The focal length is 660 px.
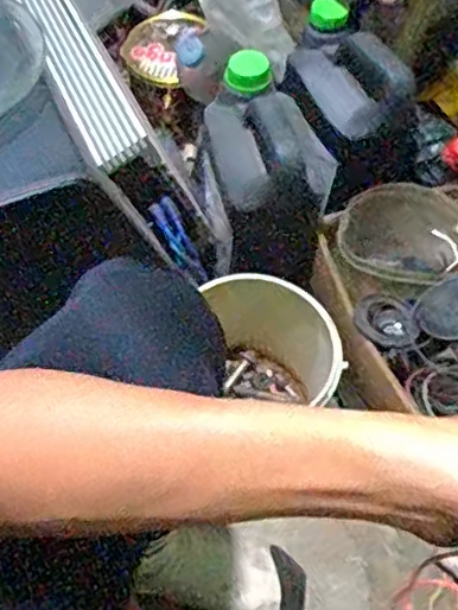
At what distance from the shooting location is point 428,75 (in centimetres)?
89.3

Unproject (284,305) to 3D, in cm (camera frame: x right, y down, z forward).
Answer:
(5.8, 0.0, 75.8)

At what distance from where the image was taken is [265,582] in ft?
2.399

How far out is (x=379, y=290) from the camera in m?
0.752

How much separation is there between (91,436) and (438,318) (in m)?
0.490

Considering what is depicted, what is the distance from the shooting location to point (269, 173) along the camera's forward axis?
2.316ft

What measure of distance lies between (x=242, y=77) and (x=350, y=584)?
574 mm

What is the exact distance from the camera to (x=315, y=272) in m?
0.769

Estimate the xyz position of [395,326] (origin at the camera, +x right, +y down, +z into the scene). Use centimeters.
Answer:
(17.7, 2.2, 75.6)

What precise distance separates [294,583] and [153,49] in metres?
0.747

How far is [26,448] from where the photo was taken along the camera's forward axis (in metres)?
0.300

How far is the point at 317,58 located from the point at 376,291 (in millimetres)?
287

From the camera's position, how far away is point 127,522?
1.006 feet

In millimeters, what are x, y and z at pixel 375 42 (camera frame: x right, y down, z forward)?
(165, -302, 777)

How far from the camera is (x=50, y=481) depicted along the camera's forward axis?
0.303m

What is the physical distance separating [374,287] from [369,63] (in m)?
0.263

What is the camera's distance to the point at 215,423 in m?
0.295

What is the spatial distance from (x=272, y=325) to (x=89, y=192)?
0.286 meters
